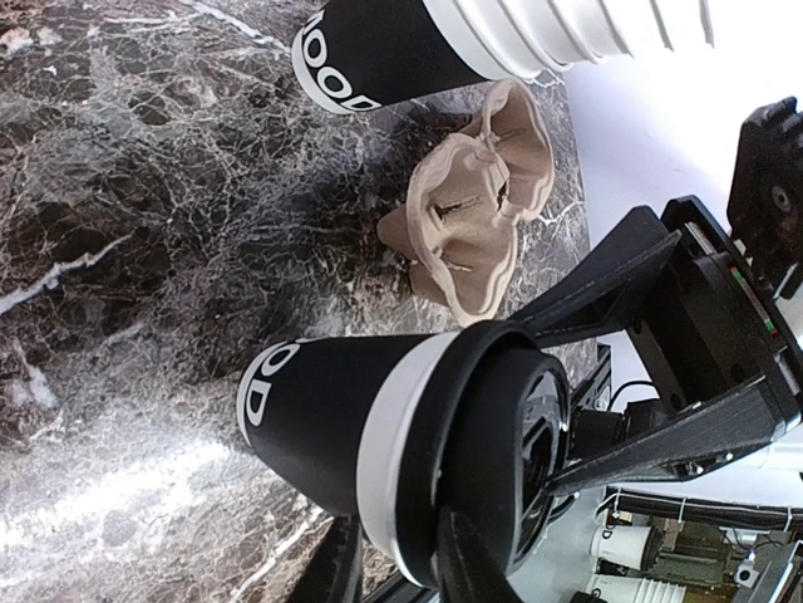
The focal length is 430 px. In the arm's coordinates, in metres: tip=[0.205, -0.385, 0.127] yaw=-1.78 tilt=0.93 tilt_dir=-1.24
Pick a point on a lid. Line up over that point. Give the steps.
Lid: at (496, 441)
Going straight down, the gripper lands at: (390, 527)
Offset right in the picture ≈ 0.019 m
Offset up in the picture ≈ 0.020 m
Picture right, in the arm's axes = (cos(yaw), sin(yaw)) = (cos(-1.78), sin(-1.78)) = (-0.208, -0.978)
Picture up, in the arm's axes = (-sin(yaw), cos(yaw)) = (0.978, -0.208)
Move = offset right × picture right + offset up × picture up = 0.019 × (-0.208, -0.978) + 0.020 × (0.978, -0.208) = (0.016, -0.023) m
Goal = tip + move = (0.205, -0.385) + (0.016, -0.023) = (0.221, -0.408) m
Length of the move = √(0.016² + (-0.023)²) = 0.028 m
Already lined up (within 0.02 m)? 0.028 ≥ 0.02, so no
